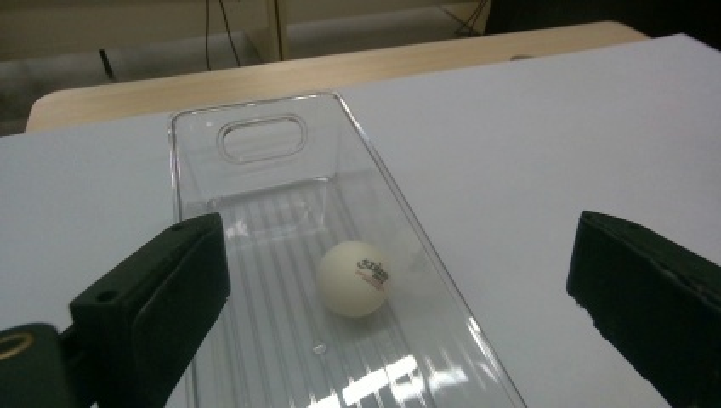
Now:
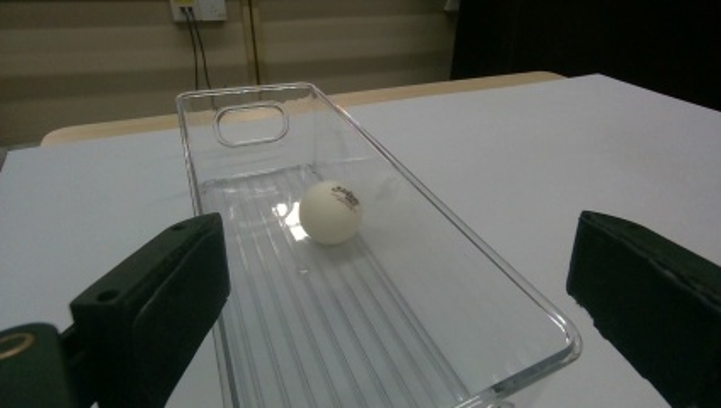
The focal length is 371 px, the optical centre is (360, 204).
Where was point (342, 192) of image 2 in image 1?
[369, 269]
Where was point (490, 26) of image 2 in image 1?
out of view
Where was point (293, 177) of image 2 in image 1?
[310, 194]
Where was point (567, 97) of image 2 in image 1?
[639, 74]
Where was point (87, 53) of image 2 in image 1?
out of view
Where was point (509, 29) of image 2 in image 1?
out of view
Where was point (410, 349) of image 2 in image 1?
out of view
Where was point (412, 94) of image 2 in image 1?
[452, 55]
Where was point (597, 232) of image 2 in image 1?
on the gripper
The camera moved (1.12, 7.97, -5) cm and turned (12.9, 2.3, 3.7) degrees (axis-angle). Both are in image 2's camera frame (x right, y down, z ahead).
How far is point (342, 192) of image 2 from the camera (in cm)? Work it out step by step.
Match in image 1: (369, 269)
Lens distortion: small
Without the rotation = (369, 269) rotated by (-12.9, -2.3, -3.7) degrees = (361, 360)
Disparity in y = 360 - 192 = 168 px
Pixels from centre = 360 - 204 = 156 px
Depth = (focal length * move down - pixels from centre * move ahead) / disparity = (371 * 7.97 - 156 * (-5)) / 168 = (2956.87 - (-780)) / 168 = 3736.87 / 168 = 22.2 cm
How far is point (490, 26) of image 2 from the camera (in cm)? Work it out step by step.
Match in image 1: out of view, so can't triangulate
Estimated depth ~ 134.9 cm
